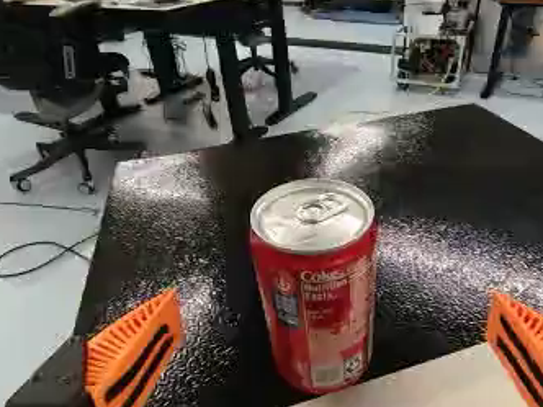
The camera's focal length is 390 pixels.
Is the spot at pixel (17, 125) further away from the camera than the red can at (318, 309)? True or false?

true

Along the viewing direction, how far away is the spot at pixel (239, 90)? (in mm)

2095mm

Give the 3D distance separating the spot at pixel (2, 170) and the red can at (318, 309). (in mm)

2607mm

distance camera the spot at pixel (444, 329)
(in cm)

22.8cm

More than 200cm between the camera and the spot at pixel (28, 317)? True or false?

false

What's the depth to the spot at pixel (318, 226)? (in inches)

6.4in

